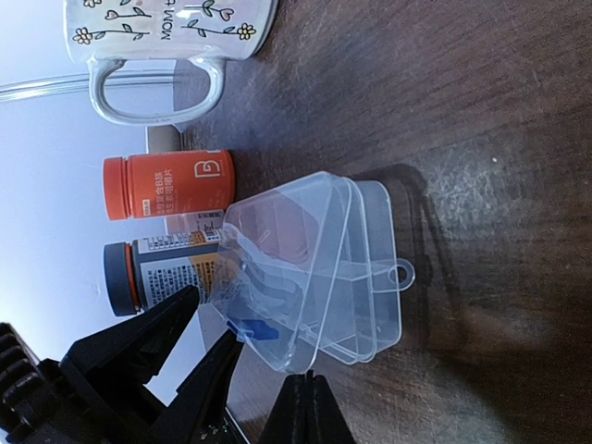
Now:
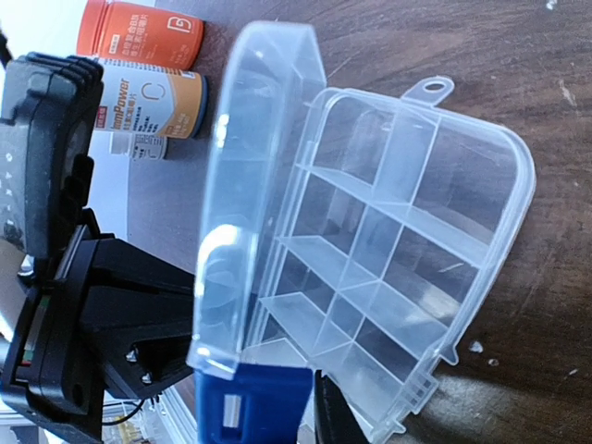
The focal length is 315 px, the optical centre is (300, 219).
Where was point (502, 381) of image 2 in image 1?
on the gripper
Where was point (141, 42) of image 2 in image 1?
[173, 200]
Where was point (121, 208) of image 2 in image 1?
hidden
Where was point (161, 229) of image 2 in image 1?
hidden
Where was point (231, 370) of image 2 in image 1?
moved
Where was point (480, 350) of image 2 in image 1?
moved
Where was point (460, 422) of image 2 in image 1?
on the gripper
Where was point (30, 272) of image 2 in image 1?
out of view
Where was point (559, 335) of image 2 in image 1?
on the gripper
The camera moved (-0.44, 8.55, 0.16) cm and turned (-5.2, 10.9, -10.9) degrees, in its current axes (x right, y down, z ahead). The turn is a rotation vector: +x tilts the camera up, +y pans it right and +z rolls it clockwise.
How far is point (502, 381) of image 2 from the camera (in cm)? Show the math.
Match in image 1: it moves with the camera, so can't triangulate
Estimated depth ≈ 6.1 cm
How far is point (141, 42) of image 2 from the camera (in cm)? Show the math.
Match in image 1: (173, 200)
Lens distortion: too large to triangulate
Estimated depth ≈ 20.3 cm
